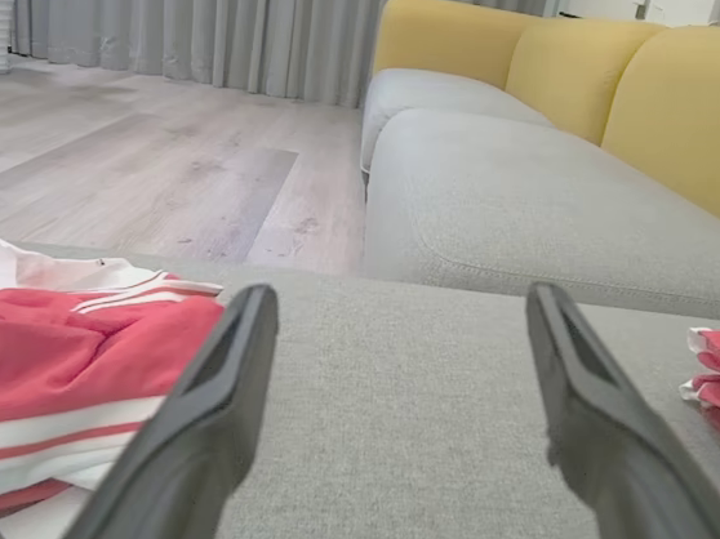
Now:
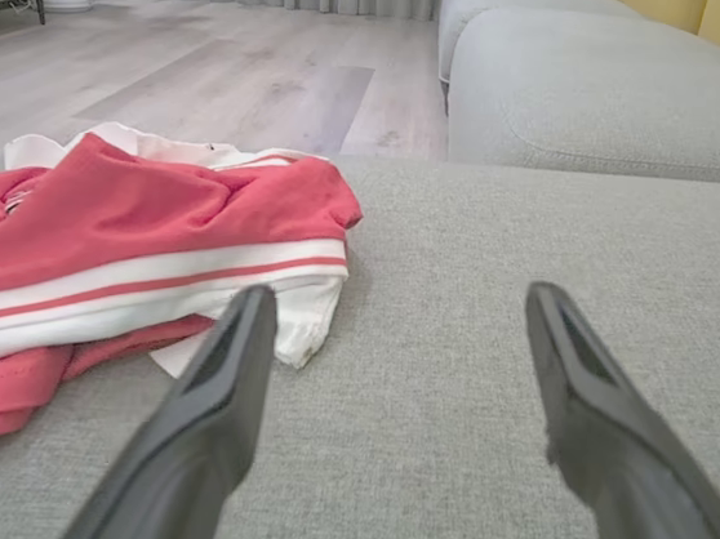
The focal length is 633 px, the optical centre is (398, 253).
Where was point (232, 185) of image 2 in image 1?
[107, 330]
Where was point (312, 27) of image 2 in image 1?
[239, 107]
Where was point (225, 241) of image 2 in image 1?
[89, 401]
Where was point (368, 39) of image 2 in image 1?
[294, 122]
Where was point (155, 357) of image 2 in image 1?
[0, 527]
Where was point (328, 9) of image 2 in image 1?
[256, 90]
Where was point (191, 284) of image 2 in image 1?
[46, 449]
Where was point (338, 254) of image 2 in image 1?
hidden
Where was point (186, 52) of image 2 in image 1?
[105, 124]
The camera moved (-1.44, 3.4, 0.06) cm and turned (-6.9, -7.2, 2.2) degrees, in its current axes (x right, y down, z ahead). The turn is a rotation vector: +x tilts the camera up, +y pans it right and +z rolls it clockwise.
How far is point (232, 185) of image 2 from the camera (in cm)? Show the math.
Same point in image 1: (107, 330)
Lens distortion: small
Corrected for the turn = (107, 330) rotated by (6.9, 7.2, -2.2) degrees = (202, 261)
Shift in y = 261 - 185 = 76 px
Pixels from centre = 261 - 253 = 8 px
Depth = (focal length · move down - pixels from centre · move ahead) / shift = (633 · 3.4 - 8 · 0.06) / 76 = (2152.2 - 0.48) / 76 = 2151.72 / 76 = 28.3 cm
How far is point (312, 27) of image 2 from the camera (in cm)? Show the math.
Same point in image 1: (239, 107)
Lens distortion: small
Corrected for the turn = (239, 107) rotated by (6.9, 7.2, -2.2) degrees = (310, 33)
Shift in y = 33 - 27 = 6 px, too small to triangulate
Depth by eye ≈ 312.9 cm
